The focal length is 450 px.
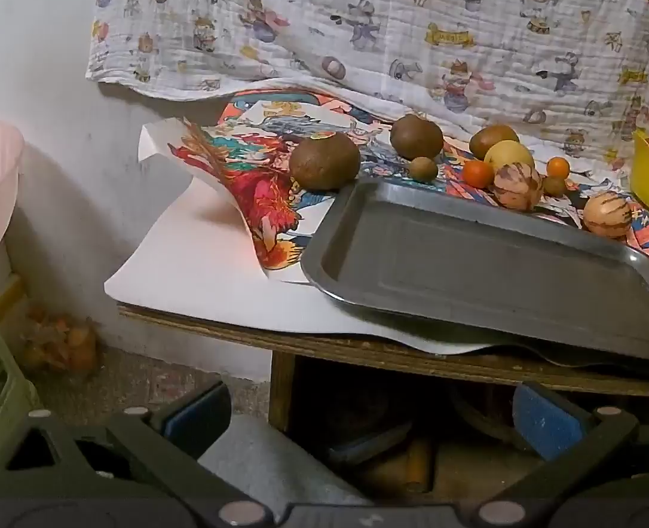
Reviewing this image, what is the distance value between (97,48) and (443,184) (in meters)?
0.61

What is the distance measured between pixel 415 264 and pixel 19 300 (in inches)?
40.98

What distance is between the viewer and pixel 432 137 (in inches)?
19.07

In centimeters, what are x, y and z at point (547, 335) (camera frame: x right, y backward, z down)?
(11.7, -21.1, 3.8)

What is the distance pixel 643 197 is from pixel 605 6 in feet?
0.99

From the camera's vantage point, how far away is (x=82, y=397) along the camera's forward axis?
0.88 m

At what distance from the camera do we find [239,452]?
0.30 metres

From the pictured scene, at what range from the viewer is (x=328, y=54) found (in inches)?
23.16

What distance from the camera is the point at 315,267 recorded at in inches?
9.49

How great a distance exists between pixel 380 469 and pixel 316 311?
331 millimetres

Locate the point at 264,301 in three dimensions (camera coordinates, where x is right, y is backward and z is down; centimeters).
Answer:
(-3.3, -24.4, 2.1)

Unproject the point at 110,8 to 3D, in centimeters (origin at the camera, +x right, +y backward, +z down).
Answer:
(-36.6, -58.1, -42.0)

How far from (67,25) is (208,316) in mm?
718

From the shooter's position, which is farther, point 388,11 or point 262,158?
point 388,11

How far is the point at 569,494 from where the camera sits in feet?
0.18

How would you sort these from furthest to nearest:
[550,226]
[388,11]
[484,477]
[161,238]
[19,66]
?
[19,66] > [388,11] > [484,477] > [550,226] > [161,238]

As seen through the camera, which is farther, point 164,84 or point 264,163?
point 164,84

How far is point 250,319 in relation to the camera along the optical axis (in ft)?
0.76

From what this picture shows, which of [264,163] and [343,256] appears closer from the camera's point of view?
[343,256]

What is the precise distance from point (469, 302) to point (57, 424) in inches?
9.30

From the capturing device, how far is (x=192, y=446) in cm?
10.2

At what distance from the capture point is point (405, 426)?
0.49 m

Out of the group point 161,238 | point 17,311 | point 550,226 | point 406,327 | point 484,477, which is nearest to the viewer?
point 406,327
